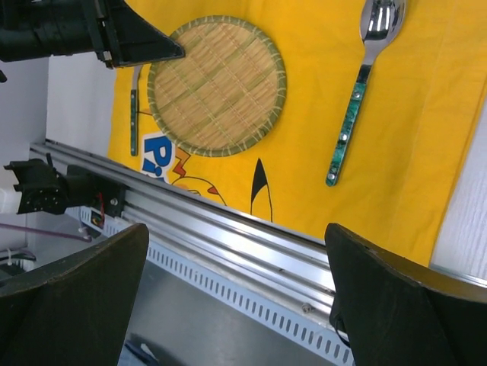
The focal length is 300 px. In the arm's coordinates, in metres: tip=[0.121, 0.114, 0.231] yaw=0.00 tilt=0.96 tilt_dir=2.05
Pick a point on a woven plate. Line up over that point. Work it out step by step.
Woven plate: pixel (217, 98)
Going straight down, the gripper lands at: (346, 193)
Error right in the picture ≈ -0.171 m
Error up in the picture ≈ 0.122 m
Picture right, in the arm's axes = (cos(yaw), sin(yaw)) = (cos(0.00), sin(0.00)) = (1.000, 0.000)
Picture up, in the arm's axes = (-sin(yaw), cos(yaw)) = (0.000, 1.000)
Move = error right × picture right + error up × picture up = -0.171 × (1.000, 0.000) + 0.122 × (0.000, 1.000) = (-0.171, 0.122) m
Target = tip + move = (0.121, 0.114) + (-0.171, 0.122) = (-0.050, 0.236) m
Distance to move = √((-0.171)² + 0.122²) = 0.210 m
Already lined up (within 0.02 m)? 0.210 ≥ 0.02, so no
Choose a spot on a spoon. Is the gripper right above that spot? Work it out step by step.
Spoon: pixel (383, 15)
Going straight down, the gripper lands at: (346, 193)
Error right in the picture ≈ 0.036 m
Error up in the picture ≈ 0.178 m
Picture right, in the arm's axes = (cos(yaw), sin(yaw)) = (cos(0.00), sin(0.00)) = (1.000, 0.000)
Picture up, in the arm's axes = (-sin(yaw), cos(yaw)) = (0.000, 1.000)
Move = error right × picture right + error up × picture up = 0.036 × (1.000, 0.000) + 0.178 × (0.000, 1.000) = (0.036, 0.178) m
Target = tip + move = (0.121, 0.114) + (0.036, 0.178) = (0.157, 0.292) m
Distance to move = √(0.036² + 0.178²) = 0.182 m
Lined up (within 0.02 m)? 0.182 ≥ 0.02, so no
